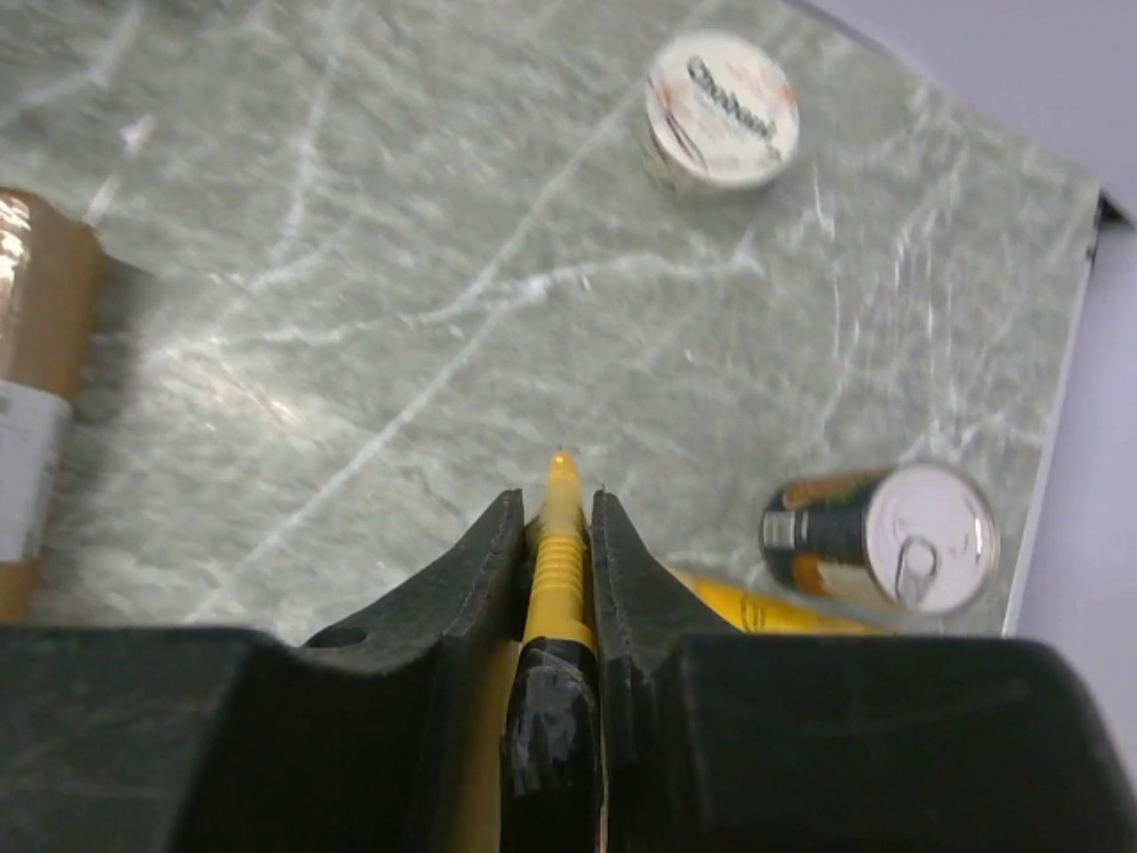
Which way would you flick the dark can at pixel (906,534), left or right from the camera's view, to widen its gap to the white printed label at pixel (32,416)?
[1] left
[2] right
2
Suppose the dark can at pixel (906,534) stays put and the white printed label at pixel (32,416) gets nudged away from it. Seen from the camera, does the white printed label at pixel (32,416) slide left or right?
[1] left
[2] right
1
